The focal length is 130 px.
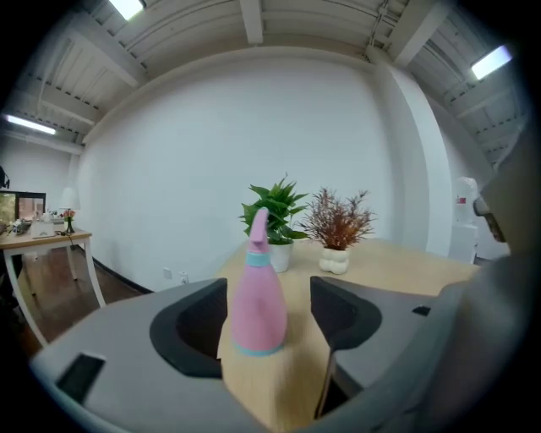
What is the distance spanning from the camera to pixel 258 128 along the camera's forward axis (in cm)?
80.9

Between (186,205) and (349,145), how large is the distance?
1329mm

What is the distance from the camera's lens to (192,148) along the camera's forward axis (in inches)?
32.28

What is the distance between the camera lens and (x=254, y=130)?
0.81 meters

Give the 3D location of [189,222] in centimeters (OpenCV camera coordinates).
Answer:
(-60.8, 4.4, 85.8)

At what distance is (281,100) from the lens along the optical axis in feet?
2.60

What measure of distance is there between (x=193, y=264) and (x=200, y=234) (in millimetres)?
263

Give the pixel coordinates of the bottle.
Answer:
[255,292]

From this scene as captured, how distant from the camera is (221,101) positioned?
79.1 centimetres

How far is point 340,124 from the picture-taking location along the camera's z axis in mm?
814

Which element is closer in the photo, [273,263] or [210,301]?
[210,301]

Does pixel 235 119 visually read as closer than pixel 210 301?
No

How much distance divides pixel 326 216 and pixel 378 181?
903mm

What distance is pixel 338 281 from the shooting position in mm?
74

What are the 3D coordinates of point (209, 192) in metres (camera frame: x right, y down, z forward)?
(-0.439, -0.174, 0.841)

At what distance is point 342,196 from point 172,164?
52.77 inches

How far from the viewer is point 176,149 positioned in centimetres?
82.1
